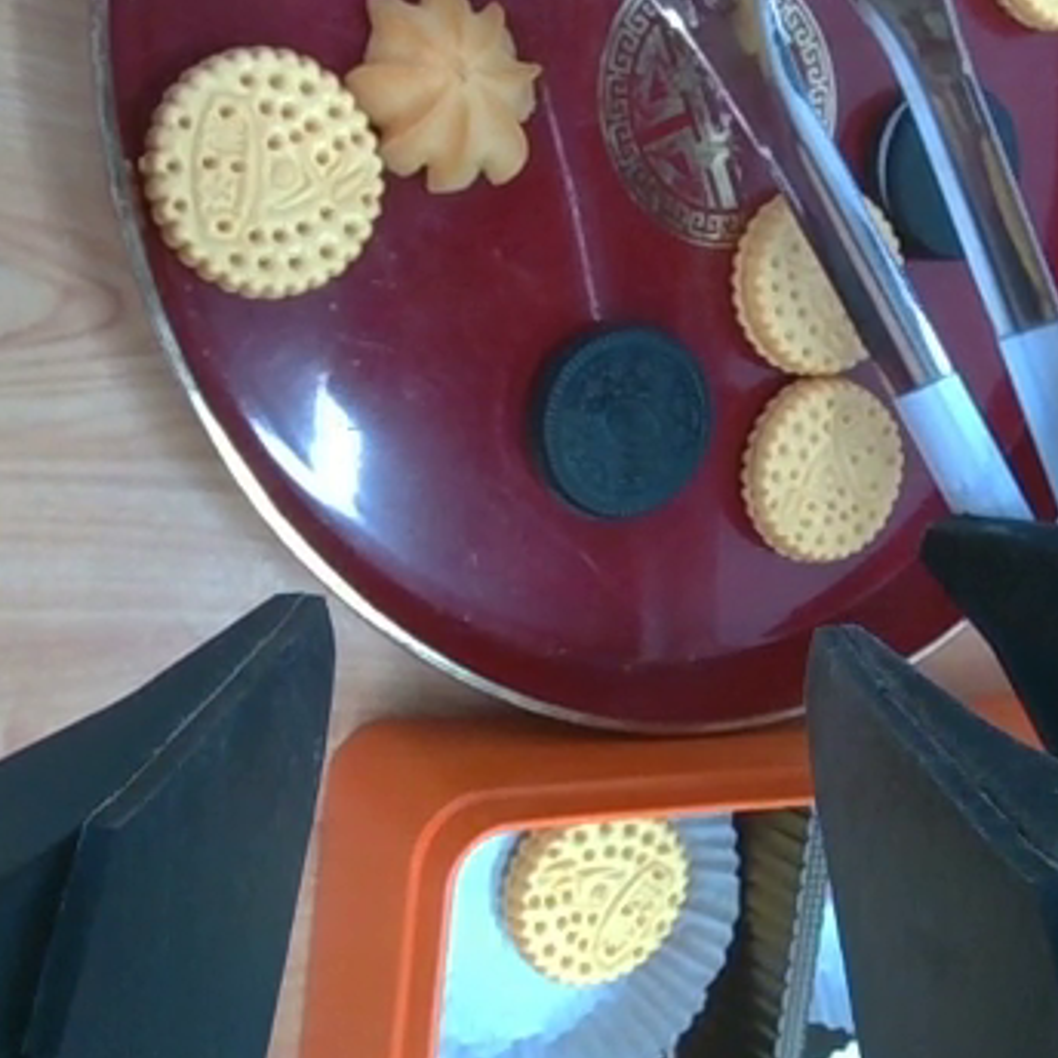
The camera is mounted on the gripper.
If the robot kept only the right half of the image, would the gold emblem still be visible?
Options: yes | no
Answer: yes
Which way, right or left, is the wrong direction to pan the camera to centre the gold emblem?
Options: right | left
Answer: left
